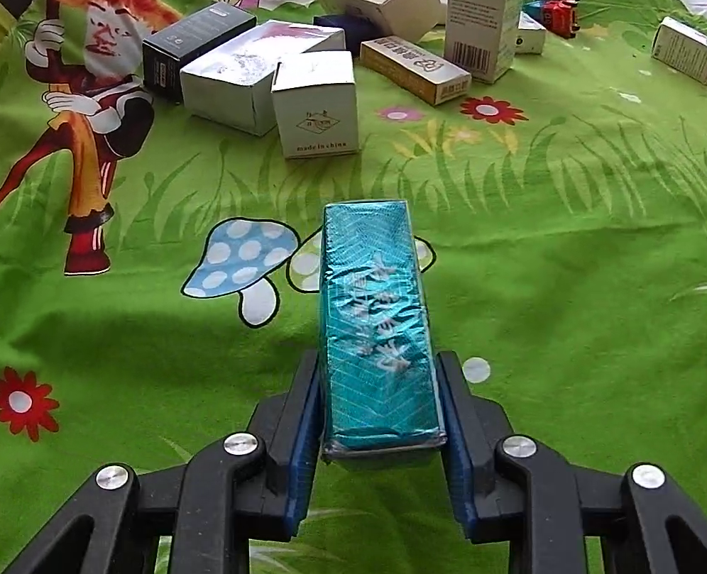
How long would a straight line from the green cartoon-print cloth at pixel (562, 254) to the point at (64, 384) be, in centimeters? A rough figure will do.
22

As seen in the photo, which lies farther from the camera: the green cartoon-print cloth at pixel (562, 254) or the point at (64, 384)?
green cartoon-print cloth at pixel (562, 254)

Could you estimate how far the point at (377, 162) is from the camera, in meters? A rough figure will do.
0.21

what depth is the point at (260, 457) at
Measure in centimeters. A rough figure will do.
8

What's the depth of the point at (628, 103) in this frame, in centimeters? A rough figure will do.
25

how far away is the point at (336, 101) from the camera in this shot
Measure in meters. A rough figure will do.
0.19

